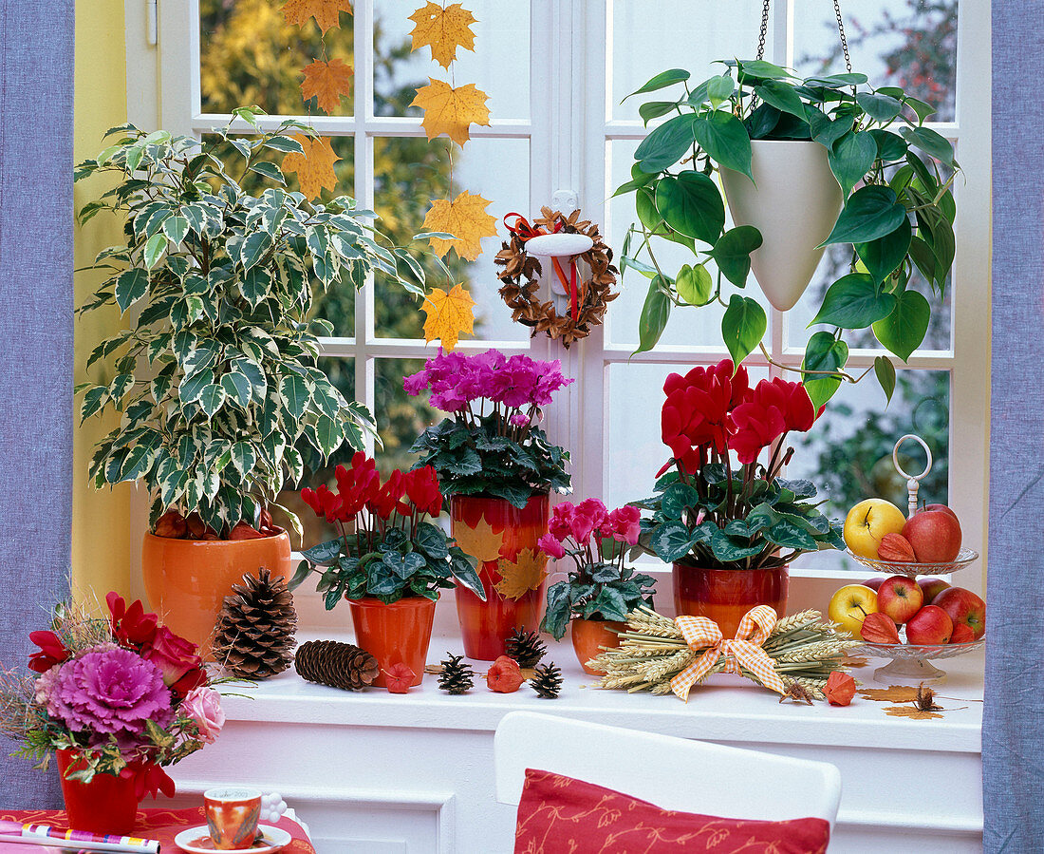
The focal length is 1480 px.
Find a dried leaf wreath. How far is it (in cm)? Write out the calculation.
Location: (531, 270)
Opposite edges: (515, 214), (587, 334)
Span in pixels = √((587 - 515)² + (334 - 214)²) = 140 px
Actual span ≈ 21.4 cm
Distance = focal length · actual span / span in pixels = 1480 · 21.4 / 140 = 226.2 cm
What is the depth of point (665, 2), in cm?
232.0
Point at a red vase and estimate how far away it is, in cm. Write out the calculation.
Location: (500, 569)
Opposite edges: (494, 658), (504, 500)
Span in pixels = √((504 - 494)² + (658 - 500)²) = 158 px
Actual span ≈ 23.3 cm
Distance = focal length · actual span / span in pixels = 1480 · 23.3 / 158 = 218.3 cm
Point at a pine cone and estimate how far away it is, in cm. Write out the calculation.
Location: (256, 627)
Opposite edges: (247, 678), (268, 570)
Span in pixels = √((268 - 247)² + (678 - 570)²) = 110 px
Actual span ≈ 15.7 cm
Distance = focal length · actual span / span in pixels = 1480 · 15.7 / 110 = 211.2 cm
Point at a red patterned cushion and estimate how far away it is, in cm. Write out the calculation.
Location: (643, 825)
Opposite edges: (521, 812), (825, 844)
Span in pixels = √((825 - 521)² + (844 - 812)²) = 306 px
Actual span ≈ 33.8 cm
Distance = focal length · actual span / span in pixels = 1480 · 33.8 / 306 = 163.5 cm
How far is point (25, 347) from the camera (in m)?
2.01
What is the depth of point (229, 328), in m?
2.14
